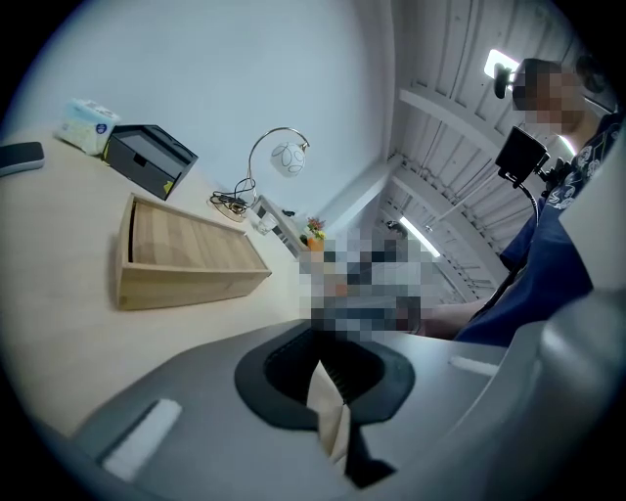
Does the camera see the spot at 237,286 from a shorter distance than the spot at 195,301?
No.
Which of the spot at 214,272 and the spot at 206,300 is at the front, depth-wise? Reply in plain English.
I'd say the spot at 214,272.
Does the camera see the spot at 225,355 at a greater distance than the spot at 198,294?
No.
